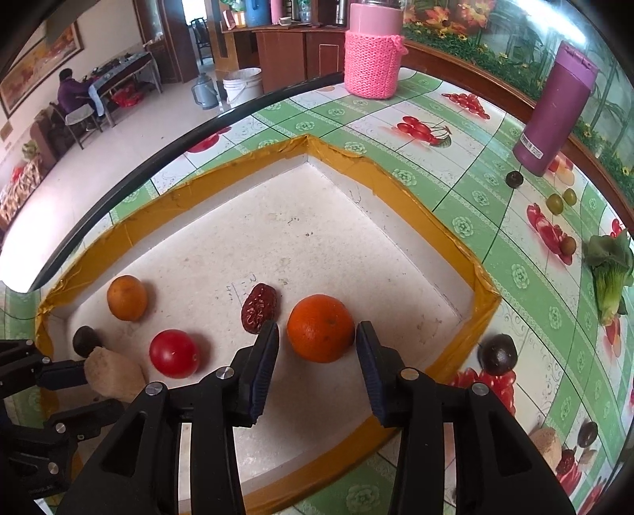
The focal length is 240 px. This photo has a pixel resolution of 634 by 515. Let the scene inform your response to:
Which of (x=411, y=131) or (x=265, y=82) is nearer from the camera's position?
(x=411, y=131)

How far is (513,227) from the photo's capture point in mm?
175

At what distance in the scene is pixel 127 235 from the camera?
143 millimetres

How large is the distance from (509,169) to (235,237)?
326mm

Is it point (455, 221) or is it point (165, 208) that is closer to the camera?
point (165, 208)

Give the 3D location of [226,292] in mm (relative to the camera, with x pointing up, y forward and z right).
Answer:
(-18, 150, -57)

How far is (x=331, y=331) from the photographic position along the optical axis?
0.10 metres

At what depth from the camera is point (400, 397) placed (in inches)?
2.68

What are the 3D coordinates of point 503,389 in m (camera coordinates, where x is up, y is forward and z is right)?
(-0.086, 0.113, 0.130)

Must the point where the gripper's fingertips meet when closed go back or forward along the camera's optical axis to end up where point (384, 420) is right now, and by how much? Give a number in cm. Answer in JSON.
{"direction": "back", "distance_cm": 6.6}

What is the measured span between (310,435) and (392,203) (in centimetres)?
14.6

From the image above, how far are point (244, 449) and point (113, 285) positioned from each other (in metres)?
0.13

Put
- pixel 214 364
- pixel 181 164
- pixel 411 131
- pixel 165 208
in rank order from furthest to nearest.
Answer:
1. pixel 411 131
2. pixel 181 164
3. pixel 165 208
4. pixel 214 364

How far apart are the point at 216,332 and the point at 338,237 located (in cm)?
10.3

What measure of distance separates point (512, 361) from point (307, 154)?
219mm

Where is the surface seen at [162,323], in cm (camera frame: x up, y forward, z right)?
(-4.0, 13.9, -10.3)

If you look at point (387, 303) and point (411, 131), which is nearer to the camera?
point (387, 303)

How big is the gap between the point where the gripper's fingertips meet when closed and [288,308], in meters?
0.03

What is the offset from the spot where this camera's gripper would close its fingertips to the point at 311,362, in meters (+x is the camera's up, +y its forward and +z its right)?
(-0.019, 0.000, -0.003)

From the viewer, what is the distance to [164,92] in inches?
87.30

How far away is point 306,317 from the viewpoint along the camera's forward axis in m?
0.11

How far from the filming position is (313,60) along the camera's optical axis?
958 mm

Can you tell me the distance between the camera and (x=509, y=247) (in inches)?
6.47

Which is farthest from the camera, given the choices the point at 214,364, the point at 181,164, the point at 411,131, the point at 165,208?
the point at 411,131

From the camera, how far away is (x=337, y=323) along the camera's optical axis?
0.11m

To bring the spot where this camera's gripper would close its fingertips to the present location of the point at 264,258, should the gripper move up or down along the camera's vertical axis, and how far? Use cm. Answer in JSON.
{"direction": "up", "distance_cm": 4.0}

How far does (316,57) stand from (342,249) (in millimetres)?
1335
